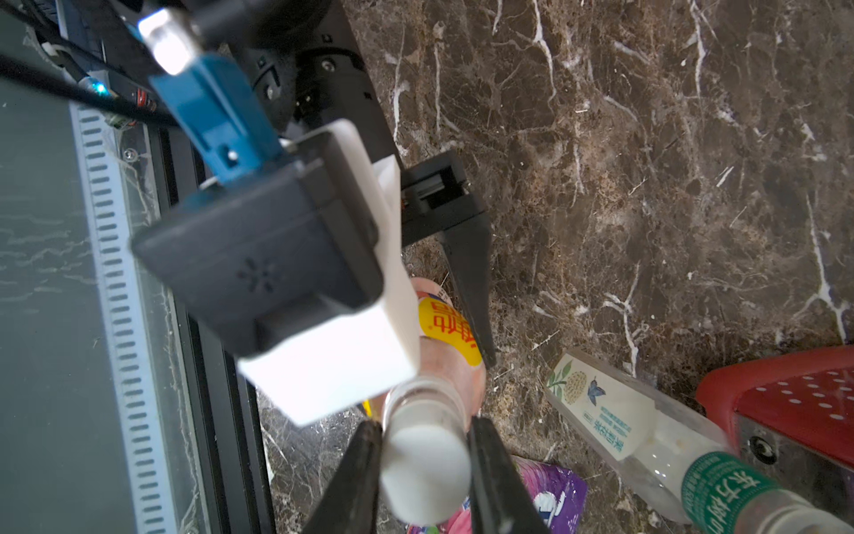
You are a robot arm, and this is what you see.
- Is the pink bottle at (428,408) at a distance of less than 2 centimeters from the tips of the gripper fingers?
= yes
